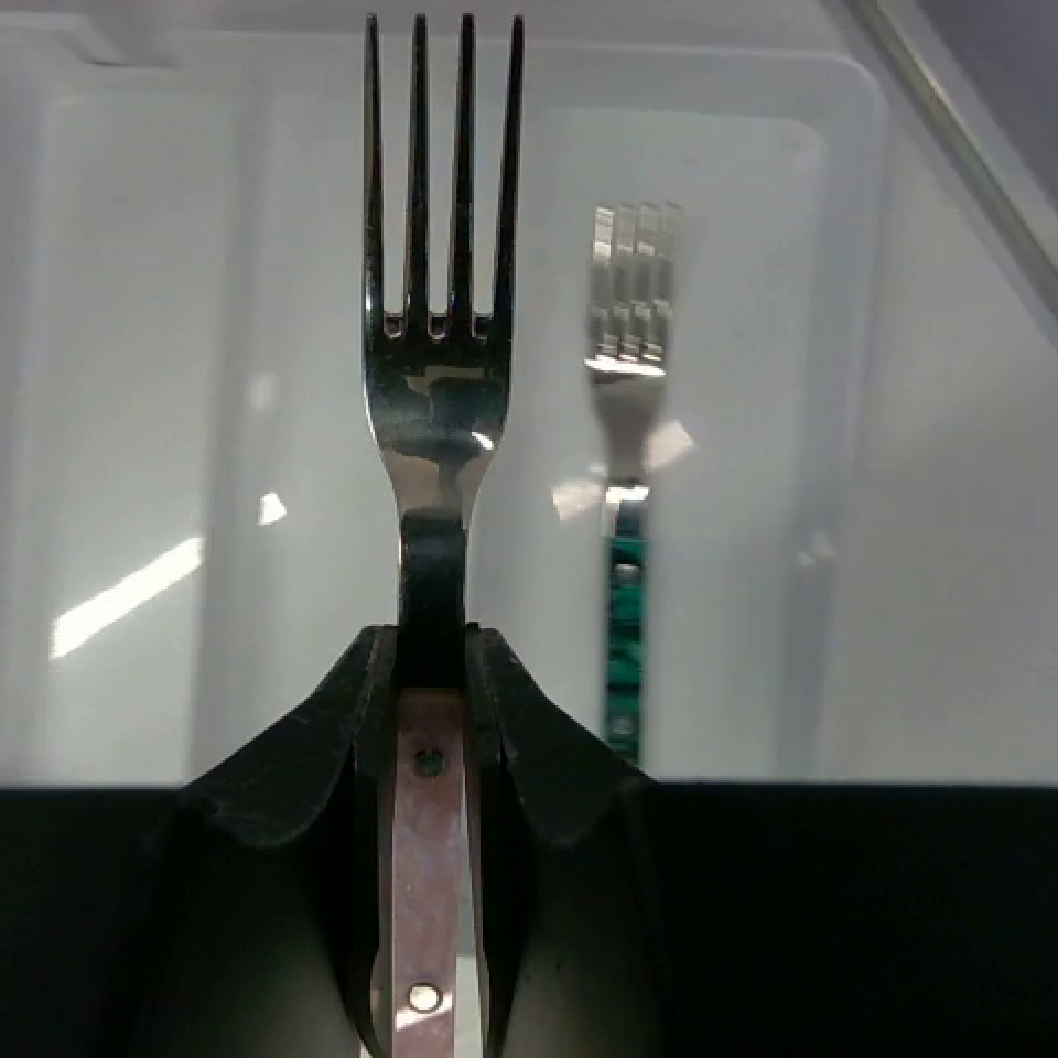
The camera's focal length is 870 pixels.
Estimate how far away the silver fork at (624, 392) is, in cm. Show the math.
Actual span ≈ 14.9 cm
Edge pixels: (604, 670), (639, 207)
Span in the image = √((639 − 604)² + (670 − 207)²) = 464 px
Distance = focal length × actual span / span in the image = 870 × 14.9 / 464 = 27.9 cm
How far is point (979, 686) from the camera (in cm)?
27.0
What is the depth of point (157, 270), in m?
0.30
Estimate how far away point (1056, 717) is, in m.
0.27
